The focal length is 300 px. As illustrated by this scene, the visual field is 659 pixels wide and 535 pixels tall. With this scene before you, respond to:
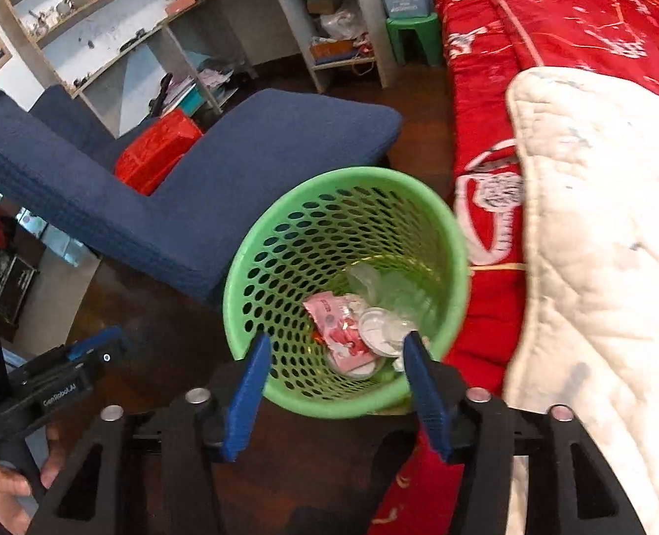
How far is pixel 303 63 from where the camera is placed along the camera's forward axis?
167.4 cm

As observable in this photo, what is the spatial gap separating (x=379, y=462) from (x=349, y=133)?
662 mm

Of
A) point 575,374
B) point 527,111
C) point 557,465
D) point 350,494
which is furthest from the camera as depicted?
point 350,494

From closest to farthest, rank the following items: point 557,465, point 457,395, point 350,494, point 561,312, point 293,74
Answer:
1. point 557,465
2. point 457,395
3. point 561,312
4. point 350,494
5. point 293,74

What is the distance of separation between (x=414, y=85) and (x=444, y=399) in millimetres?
1493

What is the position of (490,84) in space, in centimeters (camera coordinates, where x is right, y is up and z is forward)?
(26.3, 29.9, 37.9)

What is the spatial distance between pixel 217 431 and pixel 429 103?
1.357m

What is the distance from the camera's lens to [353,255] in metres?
0.489

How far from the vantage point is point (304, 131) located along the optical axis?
0.476 metres

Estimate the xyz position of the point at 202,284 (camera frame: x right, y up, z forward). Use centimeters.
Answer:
(-16.6, -2.2, 37.4)

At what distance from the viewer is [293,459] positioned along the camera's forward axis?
63.4 cm

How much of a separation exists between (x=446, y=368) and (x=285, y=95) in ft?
2.135

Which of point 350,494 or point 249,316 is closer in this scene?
point 249,316

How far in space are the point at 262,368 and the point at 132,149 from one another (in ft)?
3.054

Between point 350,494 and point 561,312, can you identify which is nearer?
point 561,312

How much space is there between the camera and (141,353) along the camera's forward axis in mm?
974

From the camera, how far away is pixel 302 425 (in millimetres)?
670

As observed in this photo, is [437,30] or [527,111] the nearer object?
[527,111]

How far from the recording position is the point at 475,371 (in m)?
0.205

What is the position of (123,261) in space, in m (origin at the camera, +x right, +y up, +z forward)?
(-0.220, 0.005, 0.270)

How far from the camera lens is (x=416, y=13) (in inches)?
41.32

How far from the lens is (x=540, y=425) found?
0.205 feet

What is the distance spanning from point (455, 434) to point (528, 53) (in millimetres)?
559
